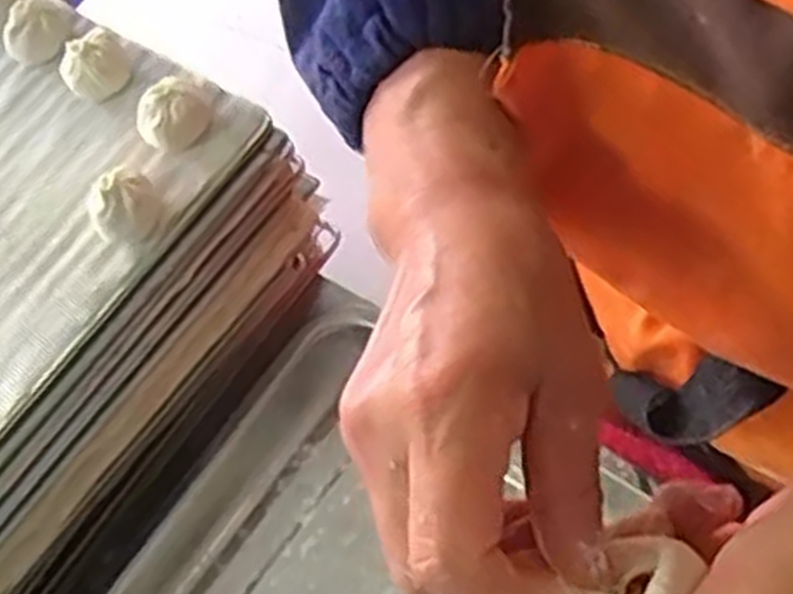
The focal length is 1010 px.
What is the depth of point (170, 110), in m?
0.553
